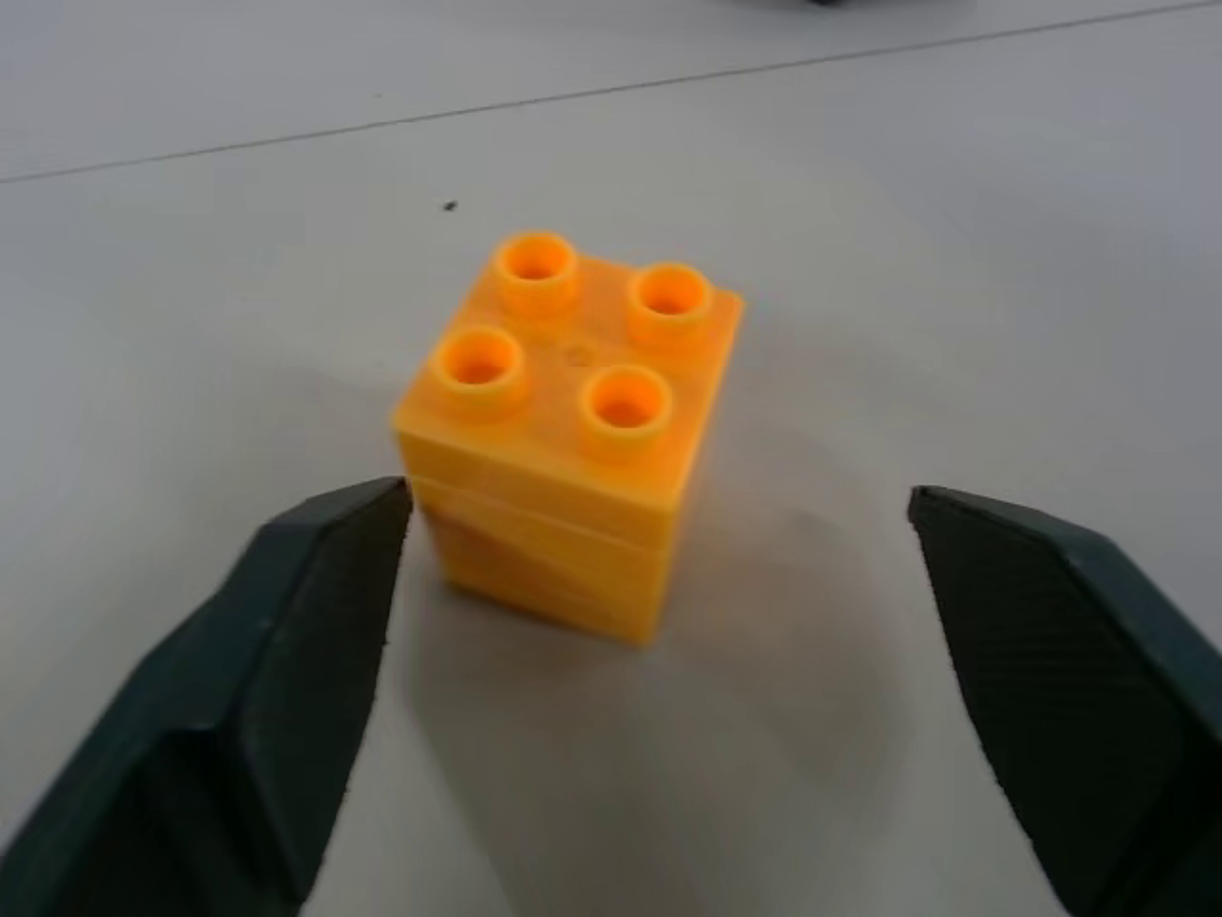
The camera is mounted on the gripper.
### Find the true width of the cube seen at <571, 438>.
3.4 cm

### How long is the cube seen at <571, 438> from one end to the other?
4.9 cm

